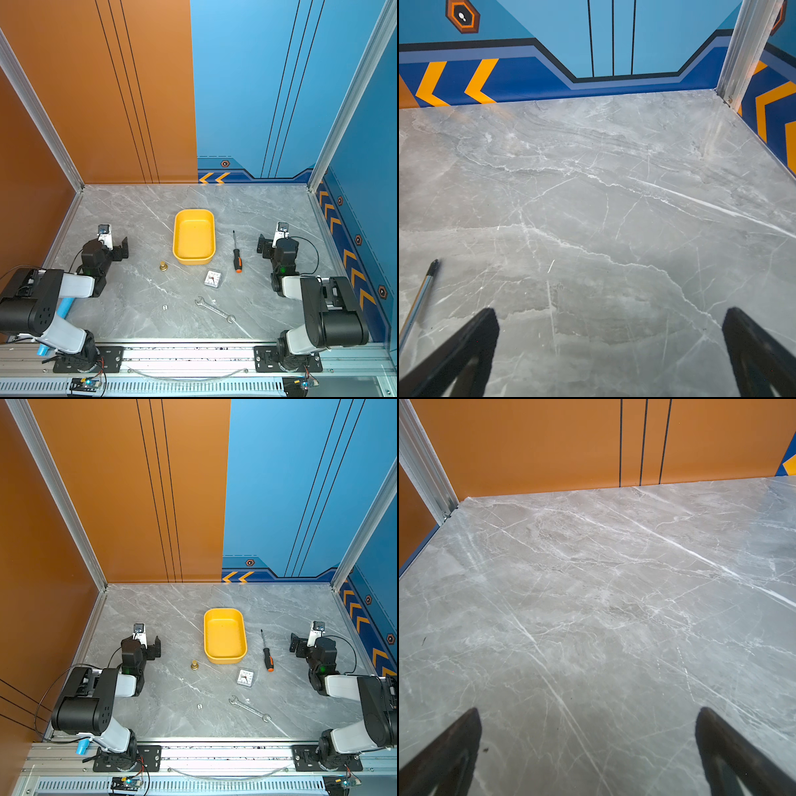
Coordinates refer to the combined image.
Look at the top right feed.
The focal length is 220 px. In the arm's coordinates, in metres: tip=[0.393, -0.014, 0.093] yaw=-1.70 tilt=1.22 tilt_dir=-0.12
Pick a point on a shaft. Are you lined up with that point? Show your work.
Shaft: pixel (407, 322)
Where the gripper would land if lowered vertically: (614, 358)
Offset right in the image ≈ -0.155 m
Offset up in the image ≈ 0.020 m
Image right, in the arm's axes = (cos(yaw), sin(yaw)) = (cos(-1.70), sin(-1.70)) = (-0.129, -0.992)
Image up, in the arm's axes = (-sin(yaw), cos(yaw)) = (0.992, -0.129)
Move = offset right · image right + offset up · image up = -0.155 · (-0.129, -0.992) + 0.020 · (0.992, -0.129) = (0.040, 0.151) m
New position = tip + move = (0.393, -0.014) + (0.040, 0.151) = (0.433, 0.137) m
Distance to move = √(0.040² + 0.151²) = 0.156 m
Lined up (within 0.02 m)? 0.156 ≥ 0.02, so no
